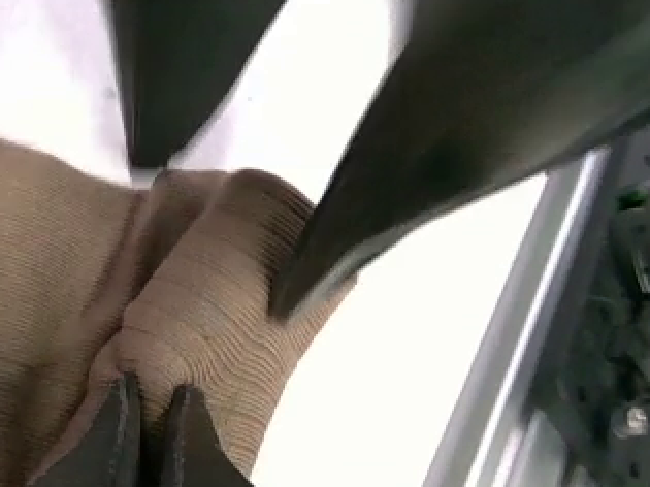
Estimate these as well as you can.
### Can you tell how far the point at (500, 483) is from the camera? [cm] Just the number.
26

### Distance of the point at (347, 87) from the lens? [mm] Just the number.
256

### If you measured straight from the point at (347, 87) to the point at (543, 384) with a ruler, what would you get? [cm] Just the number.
12

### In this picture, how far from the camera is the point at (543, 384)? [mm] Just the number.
283

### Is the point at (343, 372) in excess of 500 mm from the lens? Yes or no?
No

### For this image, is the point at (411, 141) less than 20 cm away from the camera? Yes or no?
Yes

